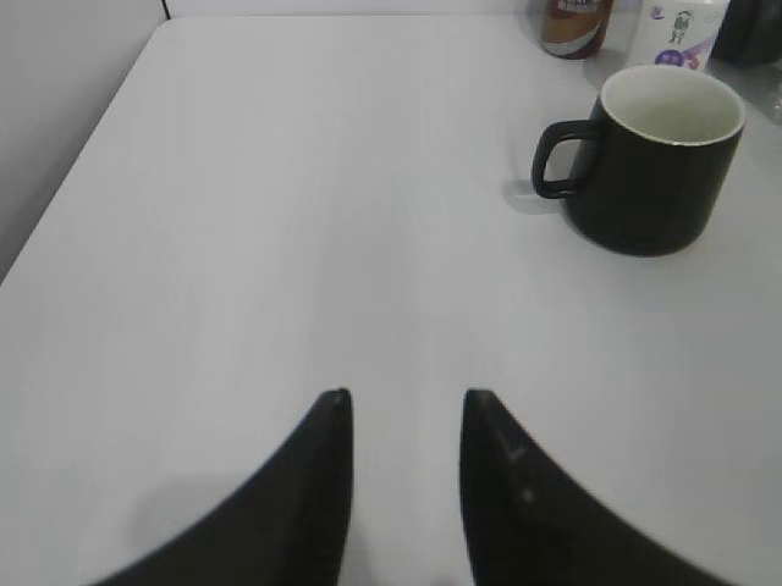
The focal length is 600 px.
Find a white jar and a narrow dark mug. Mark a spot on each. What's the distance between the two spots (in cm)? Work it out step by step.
White jar: at (677, 31), depth ≈ 43.2 cm
Narrow dark mug: at (623, 198), depth ≈ 35.7 cm
Gap across the image ≈ 14.5 cm
Depth gap = 43.2 − 35.7 = 7.5 cm
Straight-line distance = √(gap across the image² + depth gap²) = √(14.5² + 7.5²) = 16.3 cm
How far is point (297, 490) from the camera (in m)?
0.081
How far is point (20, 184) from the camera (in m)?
0.451
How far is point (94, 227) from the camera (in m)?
0.406
